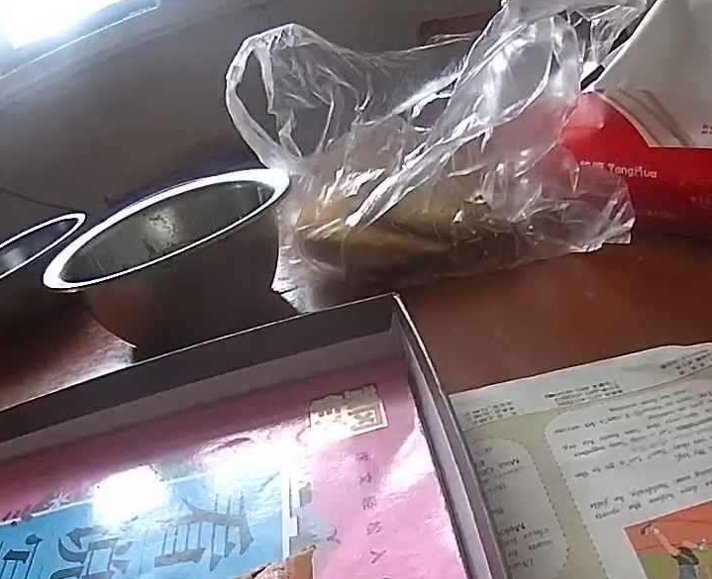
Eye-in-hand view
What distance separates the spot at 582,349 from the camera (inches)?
It's roughly 11.1 in from the lens.

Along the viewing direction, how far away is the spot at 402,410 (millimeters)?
252 mm, roughly.

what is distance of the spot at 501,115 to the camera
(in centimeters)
27.4 cm.

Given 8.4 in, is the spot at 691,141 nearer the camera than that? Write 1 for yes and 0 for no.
0

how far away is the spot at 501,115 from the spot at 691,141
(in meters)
About 0.164 m apart.

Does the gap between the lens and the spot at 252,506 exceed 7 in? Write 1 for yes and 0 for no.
1

